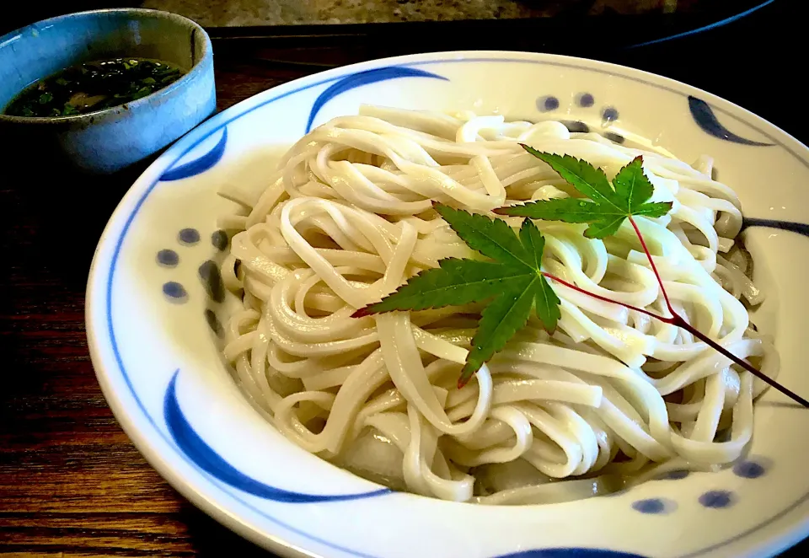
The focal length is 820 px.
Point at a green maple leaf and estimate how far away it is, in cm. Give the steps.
Position in the image: (484, 283)
Endpoints: (354, 313), (541, 273)
Apparent size = sqrt((541 - 354)^2 + (313 - 273)^2) = 191 px
Physical size: about 5.5 cm
Distance from the camera = focal length * physical size / apparent size = 820 * 5.5 / 191 = 23.6 cm
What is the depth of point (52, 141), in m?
0.302
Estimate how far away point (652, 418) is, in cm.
24.7
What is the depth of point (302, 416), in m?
0.264
